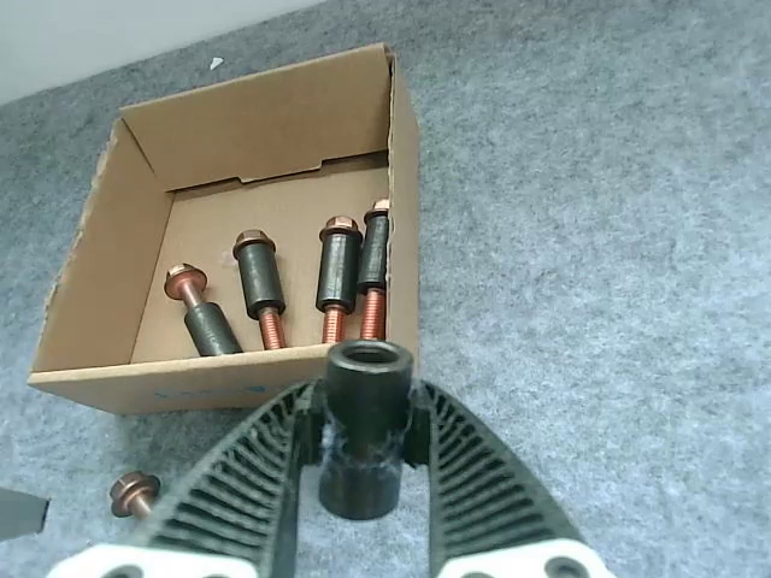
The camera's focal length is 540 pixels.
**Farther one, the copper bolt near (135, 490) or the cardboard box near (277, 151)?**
cardboard box

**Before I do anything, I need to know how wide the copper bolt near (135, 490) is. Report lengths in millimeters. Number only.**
18

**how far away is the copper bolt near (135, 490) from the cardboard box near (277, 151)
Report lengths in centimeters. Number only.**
17.6

